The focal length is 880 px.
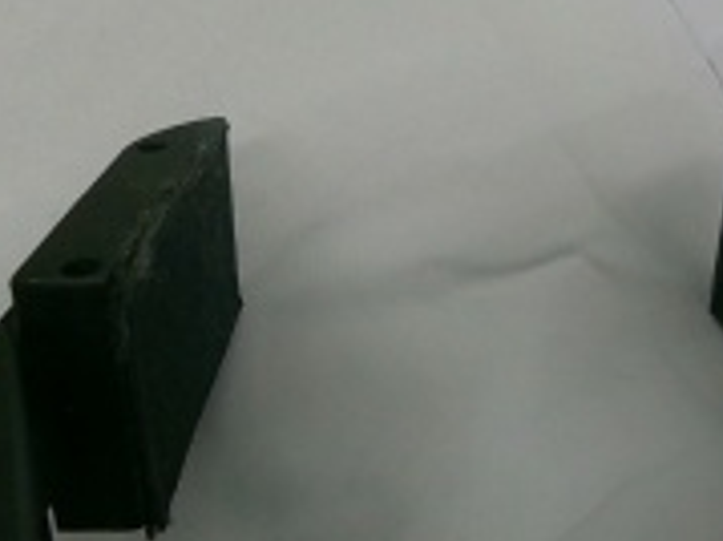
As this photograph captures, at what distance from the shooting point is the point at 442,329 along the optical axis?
0.351 ft

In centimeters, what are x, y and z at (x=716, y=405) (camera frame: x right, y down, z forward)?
(4.1, 1.6, 10.1)

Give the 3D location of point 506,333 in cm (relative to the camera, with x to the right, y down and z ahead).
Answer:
(1.8, 0.7, 10.6)

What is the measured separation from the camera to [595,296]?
108 millimetres

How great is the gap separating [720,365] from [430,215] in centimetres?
3.9

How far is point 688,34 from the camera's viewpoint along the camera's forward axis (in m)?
0.12

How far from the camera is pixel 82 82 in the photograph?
0.12 m

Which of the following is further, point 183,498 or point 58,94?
point 58,94

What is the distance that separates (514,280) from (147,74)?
0.06 m

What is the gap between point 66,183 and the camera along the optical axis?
118 millimetres

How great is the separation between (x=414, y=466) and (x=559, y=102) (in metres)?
0.05

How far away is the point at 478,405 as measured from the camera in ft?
0.34

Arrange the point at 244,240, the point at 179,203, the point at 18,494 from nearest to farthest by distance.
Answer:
the point at 18,494, the point at 179,203, the point at 244,240

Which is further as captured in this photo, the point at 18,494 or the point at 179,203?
the point at 179,203

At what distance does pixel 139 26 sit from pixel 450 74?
46 millimetres

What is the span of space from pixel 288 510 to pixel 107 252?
0.04 meters

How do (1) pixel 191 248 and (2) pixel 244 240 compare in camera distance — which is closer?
(1) pixel 191 248

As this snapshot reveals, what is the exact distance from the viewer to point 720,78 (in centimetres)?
12.0

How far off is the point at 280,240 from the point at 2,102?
46mm

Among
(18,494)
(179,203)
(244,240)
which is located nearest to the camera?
(18,494)

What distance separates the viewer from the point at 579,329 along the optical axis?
0.348 ft

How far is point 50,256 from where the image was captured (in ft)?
0.24

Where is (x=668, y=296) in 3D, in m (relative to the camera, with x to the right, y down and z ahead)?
(0.038, 0.003, 0.107)
